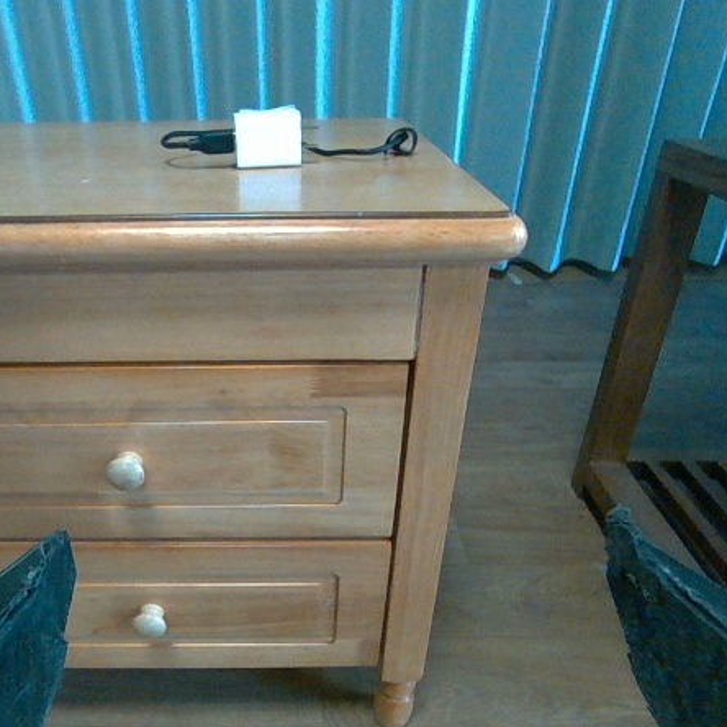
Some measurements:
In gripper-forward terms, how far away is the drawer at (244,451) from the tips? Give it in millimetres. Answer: 284 mm.
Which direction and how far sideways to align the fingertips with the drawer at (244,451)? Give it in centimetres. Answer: Left 3.0 cm.
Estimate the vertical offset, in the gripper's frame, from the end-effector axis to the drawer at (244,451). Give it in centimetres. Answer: Down 17.7 cm.
